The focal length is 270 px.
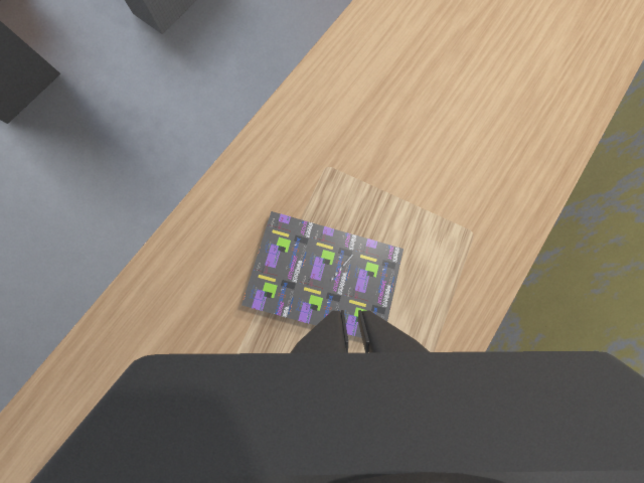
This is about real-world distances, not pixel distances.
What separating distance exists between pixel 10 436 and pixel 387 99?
0.775 metres

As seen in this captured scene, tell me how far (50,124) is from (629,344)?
83.44 inches

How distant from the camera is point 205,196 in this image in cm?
44.3

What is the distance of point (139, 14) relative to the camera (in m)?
1.349

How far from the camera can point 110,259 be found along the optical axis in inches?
47.06

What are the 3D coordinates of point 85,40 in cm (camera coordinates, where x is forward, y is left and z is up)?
(134.8, 118.7, 100.6)

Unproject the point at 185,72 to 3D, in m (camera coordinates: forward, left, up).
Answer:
(1.361, 0.690, 0.853)

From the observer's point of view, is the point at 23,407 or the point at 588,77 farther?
the point at 588,77

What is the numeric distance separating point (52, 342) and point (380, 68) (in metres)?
1.575

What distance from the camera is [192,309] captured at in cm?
41.4

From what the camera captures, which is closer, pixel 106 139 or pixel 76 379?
pixel 76 379

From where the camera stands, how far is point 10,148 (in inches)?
48.74

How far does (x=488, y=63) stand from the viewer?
524mm

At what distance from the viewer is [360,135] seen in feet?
1.577

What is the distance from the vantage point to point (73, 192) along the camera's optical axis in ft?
4.030

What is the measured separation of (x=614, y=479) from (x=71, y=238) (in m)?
1.636

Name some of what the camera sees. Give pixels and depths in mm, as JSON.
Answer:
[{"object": "book", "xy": [310, 269], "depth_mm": 414}]
